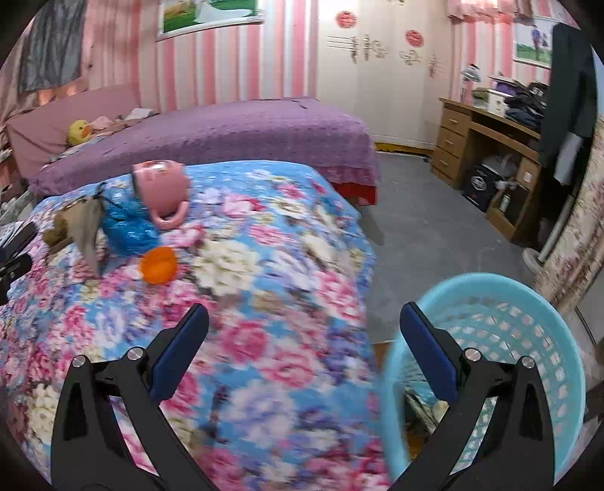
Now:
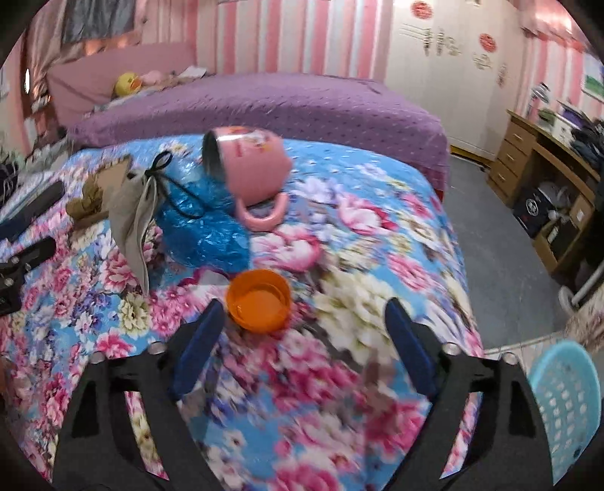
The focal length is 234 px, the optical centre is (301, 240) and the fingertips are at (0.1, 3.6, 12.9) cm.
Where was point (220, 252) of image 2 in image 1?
[138, 242]
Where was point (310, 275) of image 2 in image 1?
[193, 247]
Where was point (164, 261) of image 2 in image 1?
[108, 257]
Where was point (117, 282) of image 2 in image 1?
[80, 276]
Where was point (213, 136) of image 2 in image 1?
[135, 170]
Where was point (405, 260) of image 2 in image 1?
[264, 228]
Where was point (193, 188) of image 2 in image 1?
[122, 204]
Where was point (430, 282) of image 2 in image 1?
[284, 239]
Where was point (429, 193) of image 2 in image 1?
[313, 181]
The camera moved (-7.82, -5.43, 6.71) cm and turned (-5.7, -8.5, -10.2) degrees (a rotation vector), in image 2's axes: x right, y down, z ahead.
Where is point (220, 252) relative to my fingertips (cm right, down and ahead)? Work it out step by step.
Match in image 1: (138, 242)
Lens distortion: too large to triangulate
Depth ≈ 15.1 cm
Right of the camera ≈ -5.5 cm
Down from the camera ≈ 0.8 cm
From the fingertips = (right, down, depth) − fingertips = (-5.5, 0.8, 15.1) − (0.1, 3.6, 12.9) = (-5.6, -2.8, 2.2) cm
Between the fingers? no
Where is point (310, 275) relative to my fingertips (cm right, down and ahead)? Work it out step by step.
Match in image 1: (193, 247)
Lens distortion: too large to triangulate
Depth ≈ 15.9 cm
Right of the camera = (x − centre x) × depth ÷ focal length = (310 − 301) × 15.9 ÷ 234 = 0.6 cm
Down from the camera = (y − centre y) × depth ÷ focal length = (275 − 240) × 15.9 ÷ 234 = 2.4 cm
From the fingertips = (right, down, depth) − fingertips = (0.6, 2.4, 15.9) − (0.1, 3.6, 12.9) = (0.5, -1.2, 3.0) cm
Between the fingers? no
